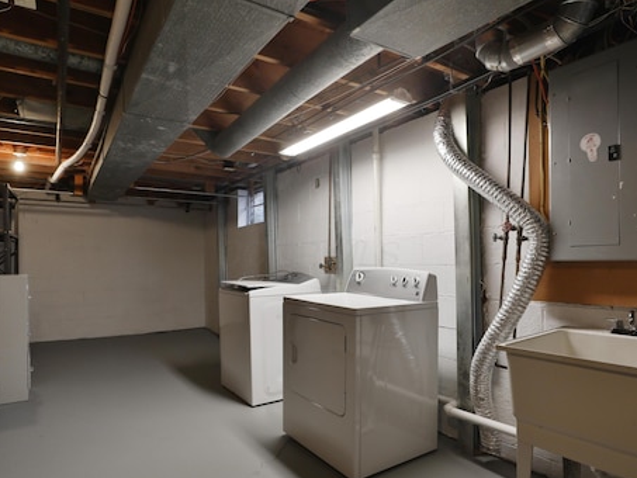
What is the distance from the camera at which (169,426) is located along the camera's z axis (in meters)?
2.70

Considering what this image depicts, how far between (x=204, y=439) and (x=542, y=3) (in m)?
3.06

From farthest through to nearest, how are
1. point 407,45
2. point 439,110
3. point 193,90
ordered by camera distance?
point 439,110 → point 193,90 → point 407,45

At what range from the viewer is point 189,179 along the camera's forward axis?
18.0ft

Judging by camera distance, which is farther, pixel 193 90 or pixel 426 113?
pixel 426 113

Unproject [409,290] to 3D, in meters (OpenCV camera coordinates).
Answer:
(0.58, 0.33, 2.44)

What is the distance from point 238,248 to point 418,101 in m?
3.74

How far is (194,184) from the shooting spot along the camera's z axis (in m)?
6.09

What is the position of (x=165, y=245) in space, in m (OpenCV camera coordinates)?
(-2.67, 0.12, 6.57)

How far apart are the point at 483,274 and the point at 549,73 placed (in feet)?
3.72

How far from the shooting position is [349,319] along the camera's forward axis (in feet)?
6.83

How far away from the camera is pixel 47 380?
376 centimetres

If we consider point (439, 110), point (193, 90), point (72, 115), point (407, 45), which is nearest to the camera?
point (407, 45)

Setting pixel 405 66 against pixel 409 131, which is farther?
pixel 409 131

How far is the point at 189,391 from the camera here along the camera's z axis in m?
3.45

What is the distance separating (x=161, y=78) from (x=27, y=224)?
16.9 ft

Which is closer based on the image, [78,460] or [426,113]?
[78,460]

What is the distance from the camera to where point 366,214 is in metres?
3.26

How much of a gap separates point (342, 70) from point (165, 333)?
560 cm

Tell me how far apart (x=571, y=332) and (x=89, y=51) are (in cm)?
295

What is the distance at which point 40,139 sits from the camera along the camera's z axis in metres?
3.78

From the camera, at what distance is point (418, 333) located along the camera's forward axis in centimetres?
230

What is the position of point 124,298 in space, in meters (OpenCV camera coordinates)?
(-3.20, 0.99, 6.16)
